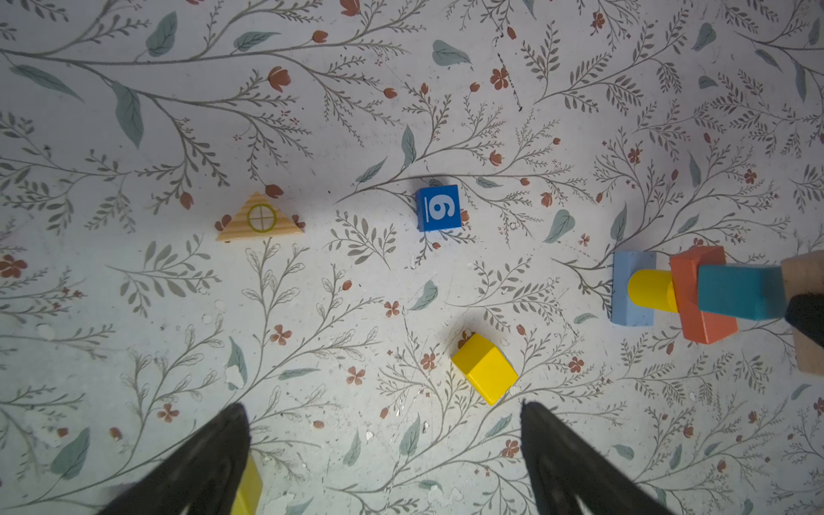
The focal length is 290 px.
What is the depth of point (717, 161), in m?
0.278
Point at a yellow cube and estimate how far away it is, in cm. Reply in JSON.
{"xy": [479, 360], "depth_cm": 20.7}
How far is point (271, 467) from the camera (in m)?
0.212
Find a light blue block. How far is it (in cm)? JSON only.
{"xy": [631, 315], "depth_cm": 24.7}
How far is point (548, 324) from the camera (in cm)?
25.0
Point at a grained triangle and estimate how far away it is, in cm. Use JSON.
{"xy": [259, 220], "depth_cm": 19.3}
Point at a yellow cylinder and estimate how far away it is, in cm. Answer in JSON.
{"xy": [650, 288], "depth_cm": 22.8}
